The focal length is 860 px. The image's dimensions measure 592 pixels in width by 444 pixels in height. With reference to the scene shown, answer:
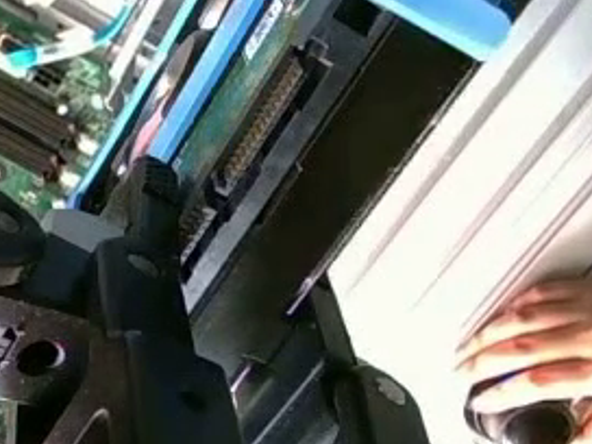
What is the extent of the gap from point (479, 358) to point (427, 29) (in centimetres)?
43.1

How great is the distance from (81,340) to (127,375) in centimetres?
2.7

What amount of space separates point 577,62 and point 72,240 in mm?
419

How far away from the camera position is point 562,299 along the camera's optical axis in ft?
1.727

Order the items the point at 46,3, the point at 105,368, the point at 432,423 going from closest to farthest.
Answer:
the point at 105,368 → the point at 46,3 → the point at 432,423

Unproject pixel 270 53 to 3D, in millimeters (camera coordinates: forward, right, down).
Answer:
(150, -5, -28)

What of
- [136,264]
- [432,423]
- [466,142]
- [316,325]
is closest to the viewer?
[136,264]

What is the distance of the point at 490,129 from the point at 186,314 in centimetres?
41.5

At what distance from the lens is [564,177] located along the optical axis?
520mm

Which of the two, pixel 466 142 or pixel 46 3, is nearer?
pixel 46 3

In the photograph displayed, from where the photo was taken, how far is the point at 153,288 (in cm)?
11.5

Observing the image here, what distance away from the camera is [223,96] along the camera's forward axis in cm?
16.6

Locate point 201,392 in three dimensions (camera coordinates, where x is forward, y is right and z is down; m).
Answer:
(0.093, -0.010, 0.019)

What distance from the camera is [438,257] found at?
0.531m

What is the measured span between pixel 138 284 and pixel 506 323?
0.445 meters

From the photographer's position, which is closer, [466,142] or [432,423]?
[466,142]

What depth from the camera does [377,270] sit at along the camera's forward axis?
53.1 centimetres

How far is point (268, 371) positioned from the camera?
0.146 meters

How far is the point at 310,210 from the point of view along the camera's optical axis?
14.2 centimetres

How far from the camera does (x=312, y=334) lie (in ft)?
0.471

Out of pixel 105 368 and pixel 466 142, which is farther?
pixel 466 142

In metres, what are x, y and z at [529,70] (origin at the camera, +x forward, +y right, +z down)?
(0.493, 0.122, -0.079)

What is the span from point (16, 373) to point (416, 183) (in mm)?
414
